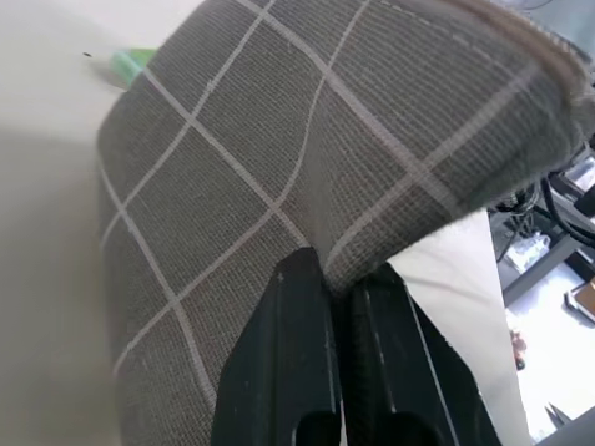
depth diff the spot at (502,340) - the spot at (222,198) (centimetres): 18.8
the spot at (324,55) depth (centimetres): 10.7
the spot at (126,354) z distance from camera (centimetres): 13.2
